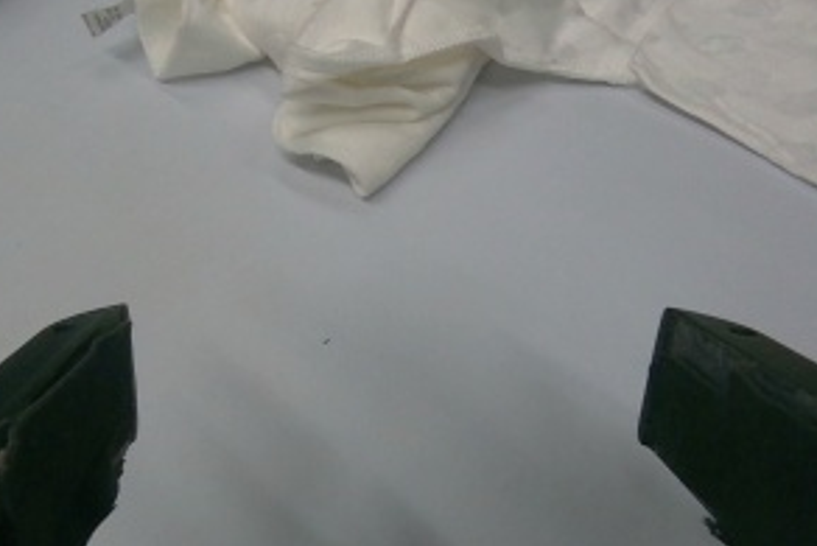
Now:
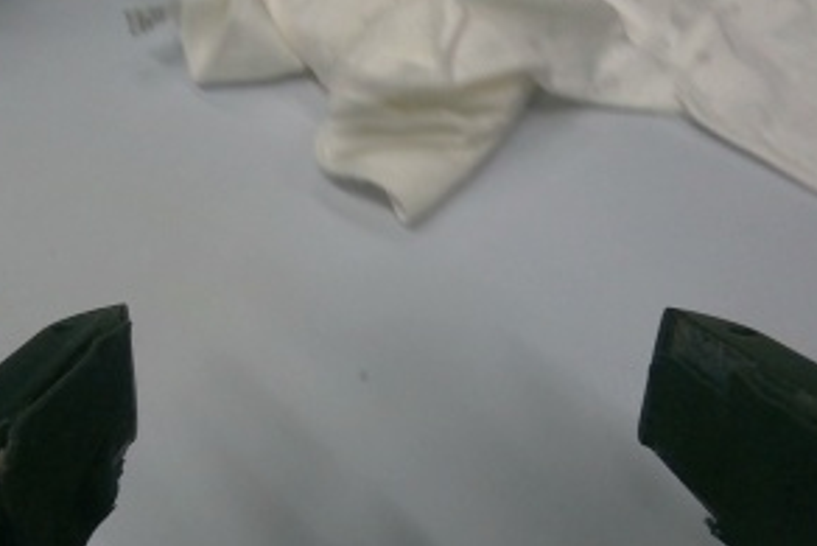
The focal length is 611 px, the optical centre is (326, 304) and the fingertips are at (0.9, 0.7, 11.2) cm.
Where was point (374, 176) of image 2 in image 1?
[330, 153]
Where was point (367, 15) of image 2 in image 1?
out of view
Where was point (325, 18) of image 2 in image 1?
[279, 5]
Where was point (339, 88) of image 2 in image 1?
[291, 68]
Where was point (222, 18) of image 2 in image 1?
[177, 10]
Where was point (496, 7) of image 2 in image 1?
out of view
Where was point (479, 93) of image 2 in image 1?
[430, 69]
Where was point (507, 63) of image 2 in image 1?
[455, 37]
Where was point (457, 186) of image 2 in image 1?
[413, 160]
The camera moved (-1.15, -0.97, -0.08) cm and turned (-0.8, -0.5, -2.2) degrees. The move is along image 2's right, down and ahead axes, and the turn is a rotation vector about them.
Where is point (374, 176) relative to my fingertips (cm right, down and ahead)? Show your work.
In image 1: (330, 153)
Lens distortion: small
With the camera's turn undone = (330, 153) rotated by (0.8, 0.5, 2.2) degrees = (341, 144)
Shift in x = 341 - 374 = -33 px
Pixels from centre = 341 - 326 = 15 px
Depth = (focal length * move right - pixels from centre * move ahead) / shift = (611 * (-1.15) - 15 * (-0.08)) / (-33) = (-702.65 - (-1.2)) / (-33) = -701.45 / (-33) = 21.3 cm
Right of the camera = (x - centre x) * depth / focal length = (374 - 326) * 21.3 / 611 = 1.7 cm
Down from the camera = (y - centre y) * depth / focal length = (176 - 304) * 21.3 / 611 = -4.5 cm
From the fingertips = (right, down, depth) - fingertips = (1.7, -4.5, 21.3) - (0.9, 0.7, 11.2) = (0.8, -5.2, 10.1) cm
Would the fingertips close on that exact spot? no
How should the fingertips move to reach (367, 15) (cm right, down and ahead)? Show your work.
In image 1: out of view, so can't triangulate
Depth by eye: about 22.6 cm
Right of the camera = (x - centre x) * depth / focal length = (367 - 326) * 22.6 / 611 = 1.5 cm
Down from the camera = (y - centre y) * depth / focal length = (15 - 304) * 22.6 / 611 = -10.7 cm
From the fingertips = (right, down, depth) - fingertips = (1.5, -10.7, 22.6) - (0.9, 0.7, 11.2) = (0.6, -11.4, 11.4) cm
Would the fingertips close on that exact spot? no
